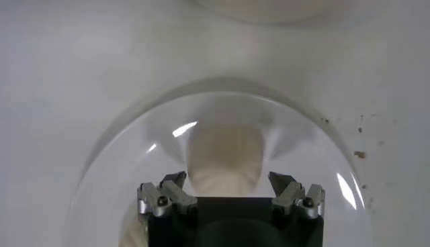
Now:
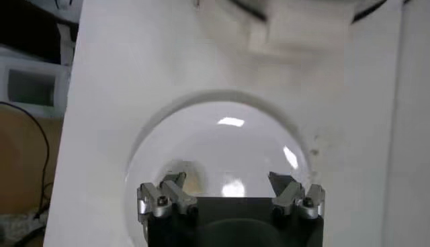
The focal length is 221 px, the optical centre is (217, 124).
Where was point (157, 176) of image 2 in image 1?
[120, 224]
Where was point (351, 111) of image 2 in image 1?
[403, 93]
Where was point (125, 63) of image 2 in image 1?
[56, 57]
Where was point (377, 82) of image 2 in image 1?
out of view
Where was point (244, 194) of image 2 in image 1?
hidden
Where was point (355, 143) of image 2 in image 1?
[415, 139]
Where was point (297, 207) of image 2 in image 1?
on the gripper
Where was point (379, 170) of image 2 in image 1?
out of view
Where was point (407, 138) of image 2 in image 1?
out of view
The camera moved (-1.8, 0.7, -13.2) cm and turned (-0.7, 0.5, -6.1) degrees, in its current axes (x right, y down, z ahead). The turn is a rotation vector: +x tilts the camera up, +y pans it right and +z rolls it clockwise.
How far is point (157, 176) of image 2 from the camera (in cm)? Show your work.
Same point in image 1: (120, 224)
Lens distortion: small
With the camera's turn undone = (120, 224) rotated by (0.7, -0.5, 6.1) degrees = (108, 210)
Parallax in x = 108 - 157 = -49 px
Pixels from centre = 108 - 217 = -109 px
Depth = (focal length * move right - pixels from centre * move ahead) / parallax = (221 * (-1.8) - (-109) * (-13.2)) / (-49) = (-397.8 - 1438.8) / (-49) = -1836.6 / (-49) = 37.5 cm
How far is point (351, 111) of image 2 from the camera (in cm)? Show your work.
Same point in image 1: (403, 93)
Lens distortion: small
With the camera's turn undone = (403, 93) rotated by (0.7, -0.5, 6.1) degrees = (402, 110)
Parallax in x = 402 - 351 = 51 px
Pixels from centre = 402 - 217 = 185 px
Depth = (focal length * move right - pixels from centre * move ahead) / parallax = (221 * (-1.8) - 185 * (-13.2)) / 51 = (-397.8 - (-2442)) / 51 = 2044.2 / 51 = 40.1 cm
